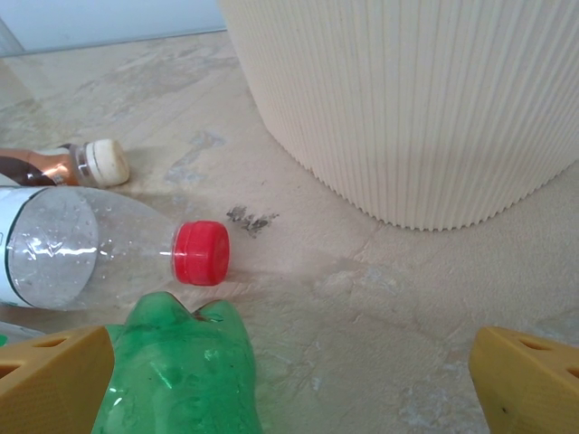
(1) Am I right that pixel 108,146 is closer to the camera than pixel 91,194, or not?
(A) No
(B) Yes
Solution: A
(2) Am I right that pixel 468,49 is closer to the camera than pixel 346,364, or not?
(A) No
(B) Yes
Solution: B
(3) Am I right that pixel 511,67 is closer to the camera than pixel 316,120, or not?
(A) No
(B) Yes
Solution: B
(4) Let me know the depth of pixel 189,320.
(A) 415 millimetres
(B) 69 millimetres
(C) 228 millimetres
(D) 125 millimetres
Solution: D
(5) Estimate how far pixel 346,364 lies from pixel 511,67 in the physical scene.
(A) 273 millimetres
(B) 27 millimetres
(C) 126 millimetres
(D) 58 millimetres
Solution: C
